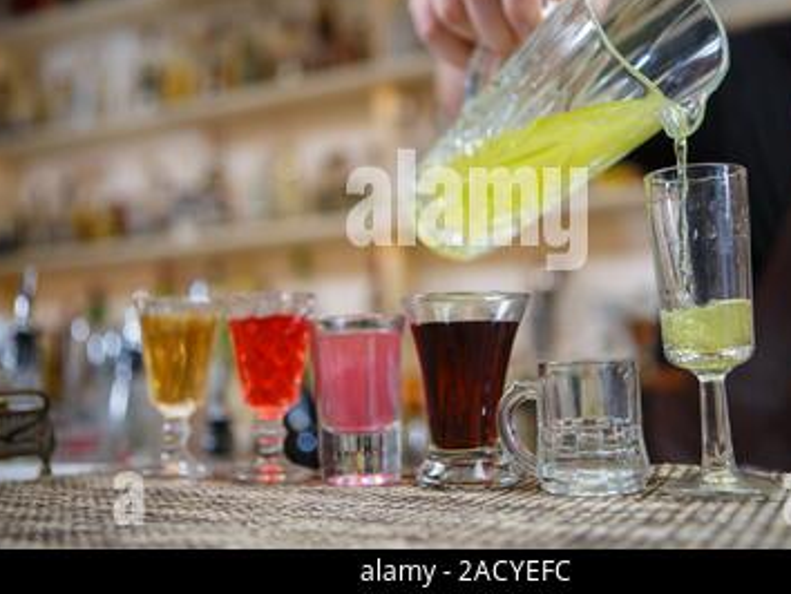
* **the pink liquid shot glass at pixel x=358, y=398 span across:** 3.7 centimeters
* **approx. length of the champagne flute at pixel x=707, y=304:** 14.0 centimeters
* **longest side of the pink liquid shot glass at pixel x=358, y=398:** 7.7 centimeters
* **distance from camera to the glass pitcher at pixel x=573, y=101:** 76.1 centimeters
